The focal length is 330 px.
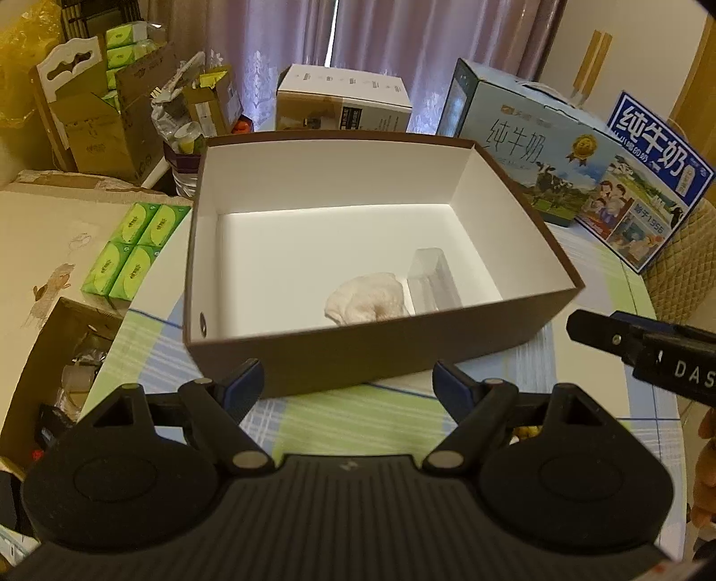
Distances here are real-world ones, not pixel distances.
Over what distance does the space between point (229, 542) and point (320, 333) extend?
16.2 centimetres

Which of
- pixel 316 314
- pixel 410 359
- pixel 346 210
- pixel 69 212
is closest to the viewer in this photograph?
pixel 410 359

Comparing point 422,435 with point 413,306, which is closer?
point 422,435

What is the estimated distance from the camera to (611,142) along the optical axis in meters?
0.369

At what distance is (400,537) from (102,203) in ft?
3.595

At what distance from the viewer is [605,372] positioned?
1.156ft

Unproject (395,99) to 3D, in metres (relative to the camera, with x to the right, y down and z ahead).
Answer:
(0.060, -0.255, 0.405)

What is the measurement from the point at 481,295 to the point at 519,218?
0.353 feet

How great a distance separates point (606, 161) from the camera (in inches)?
15.66

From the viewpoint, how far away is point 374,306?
0.304 metres

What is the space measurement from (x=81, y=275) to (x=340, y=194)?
68.1 cm

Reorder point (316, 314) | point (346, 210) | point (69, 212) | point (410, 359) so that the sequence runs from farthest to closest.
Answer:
point (69, 212) > point (346, 210) > point (316, 314) > point (410, 359)

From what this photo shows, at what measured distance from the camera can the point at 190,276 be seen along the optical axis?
0.216 meters

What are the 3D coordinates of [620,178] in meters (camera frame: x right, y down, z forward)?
(0.488, -0.195, 0.436)

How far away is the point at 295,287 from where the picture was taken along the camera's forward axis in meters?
0.365

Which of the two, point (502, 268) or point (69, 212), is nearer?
point (502, 268)

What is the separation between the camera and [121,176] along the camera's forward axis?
862mm

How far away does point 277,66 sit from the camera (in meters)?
1.150

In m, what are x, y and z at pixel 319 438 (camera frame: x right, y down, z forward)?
(-0.028, 0.133, 0.272)

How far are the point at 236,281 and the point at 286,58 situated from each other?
3.849 feet

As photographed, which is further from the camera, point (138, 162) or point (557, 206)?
point (138, 162)

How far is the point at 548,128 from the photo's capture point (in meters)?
0.379

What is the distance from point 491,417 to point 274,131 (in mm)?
350
